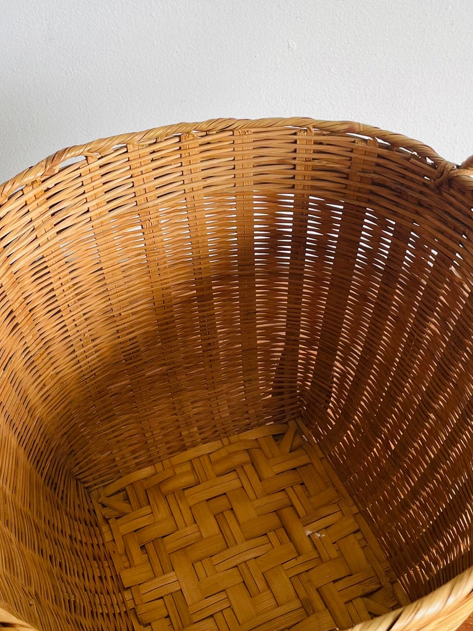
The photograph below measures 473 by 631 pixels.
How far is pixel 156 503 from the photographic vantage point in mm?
754

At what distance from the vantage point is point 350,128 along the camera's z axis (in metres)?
0.63

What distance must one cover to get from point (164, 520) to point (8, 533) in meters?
0.19

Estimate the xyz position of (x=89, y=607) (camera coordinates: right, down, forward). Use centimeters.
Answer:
(-13, 26, 66)

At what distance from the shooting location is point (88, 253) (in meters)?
0.65

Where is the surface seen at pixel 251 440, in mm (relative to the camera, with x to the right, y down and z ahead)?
(17, 140, 804)

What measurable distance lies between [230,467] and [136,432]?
110 mm

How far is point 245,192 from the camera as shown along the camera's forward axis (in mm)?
673

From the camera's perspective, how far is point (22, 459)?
0.66 meters

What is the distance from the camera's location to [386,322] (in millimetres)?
715

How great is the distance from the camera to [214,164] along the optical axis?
0.65 meters

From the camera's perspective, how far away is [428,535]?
67cm

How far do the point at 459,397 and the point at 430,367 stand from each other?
0.04 meters

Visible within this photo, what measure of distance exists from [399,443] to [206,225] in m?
0.29

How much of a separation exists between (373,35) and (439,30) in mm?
67

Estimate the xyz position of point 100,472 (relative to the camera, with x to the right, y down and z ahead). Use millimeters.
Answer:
(-145, 165, 759)

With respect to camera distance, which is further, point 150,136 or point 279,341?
point 279,341

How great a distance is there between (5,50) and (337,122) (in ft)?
1.14

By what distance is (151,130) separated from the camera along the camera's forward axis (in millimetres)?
604

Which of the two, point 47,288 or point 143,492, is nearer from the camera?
point 47,288
